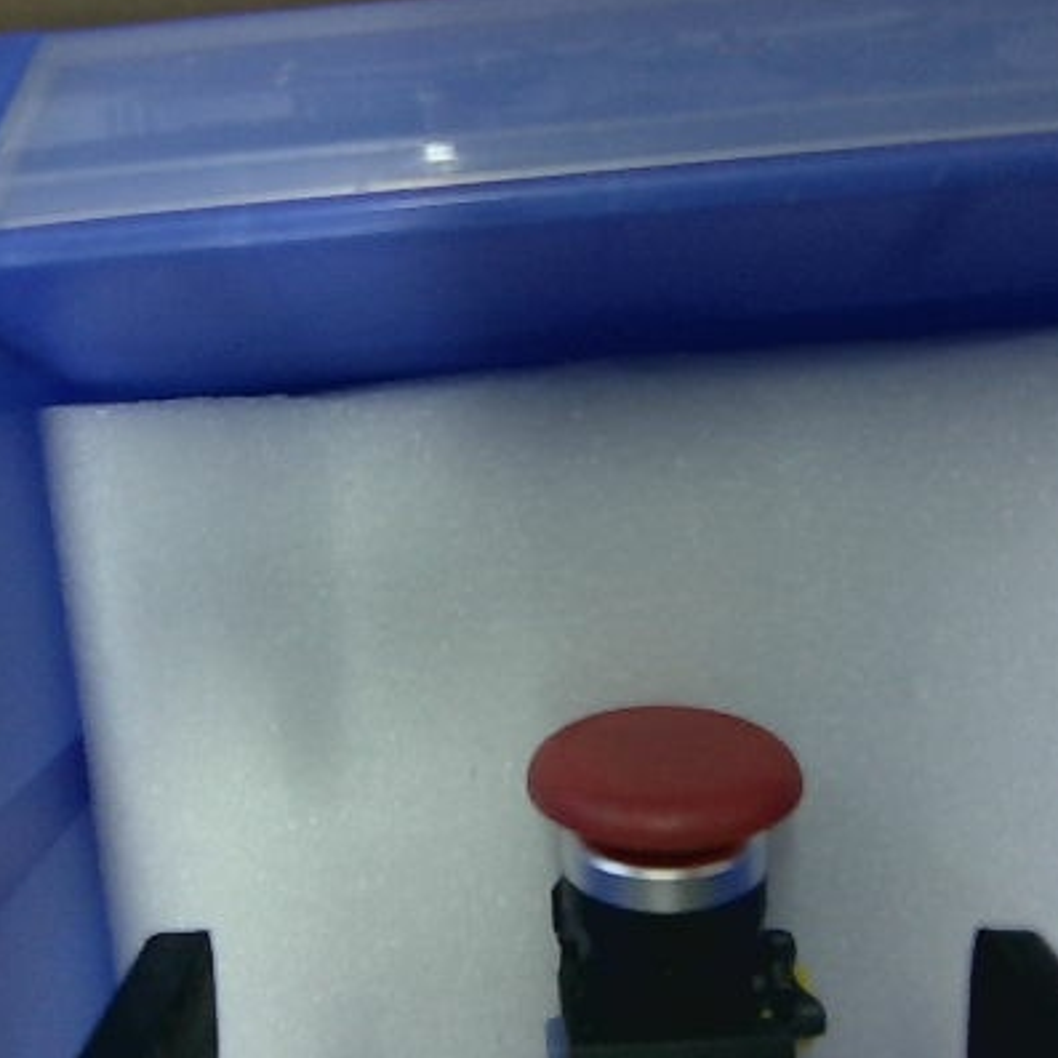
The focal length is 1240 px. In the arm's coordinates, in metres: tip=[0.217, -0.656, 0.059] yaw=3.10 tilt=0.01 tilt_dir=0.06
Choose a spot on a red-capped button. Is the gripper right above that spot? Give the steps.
Red-capped button: pixel (651, 784)
Where the gripper would land: (599, 923)
Gap right in the picture ≈ 0.007 m
Gap up in the picture ≈ 0.019 m
Picture right, in the arm's axes = (cos(yaw), sin(yaw)) = (cos(3.10), sin(3.10)) = (-0.999, 0.042)
Picture up, in the arm's axes = (-sin(yaw), cos(yaw)) = (-0.042, -0.999)
Move = gap right × picture right + gap up × picture up = 0.007 × (-0.999, 0.042) + 0.019 × (-0.042, -0.999) = (-0.008, -0.019) m
New position = tip + move = (0.217, -0.656) + (-0.008, -0.019) = (0.209, -0.675) m
Length of the move = √((-0.008)² + (-0.019)²) = 0.021 m
Lined up (within 0.02 m)? 0.021 ≥ 0.02, so no
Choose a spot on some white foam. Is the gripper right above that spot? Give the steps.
White foam: pixel (888, 552)
Where the gripper would land: (599, 923)
Gap right in the picture ≈ 0.046 m
Gap up in the picture ≈ 0.046 m
Picture right, in the arm's axes = (cos(yaw), sin(yaw)) = (cos(3.10), sin(3.10)) = (-0.999, 0.042)
Picture up, in the arm's axes = (-sin(yaw), cos(yaw)) = (-0.042, -0.999)
Move = gap right × picture right + gap up × picture up = 0.046 × (-0.999, 0.042) + 0.046 × (-0.042, -0.999) = (-0.048, -0.044) m
New position = tip + move = (0.217, -0.656) + (-0.048, -0.044) = (0.169, -0.700) m
Length of the move = √((-0.048)² + (-0.044)²) = 0.065 m
Lined up (within 0.02 m)? 0.065 ≥ 0.02, so no
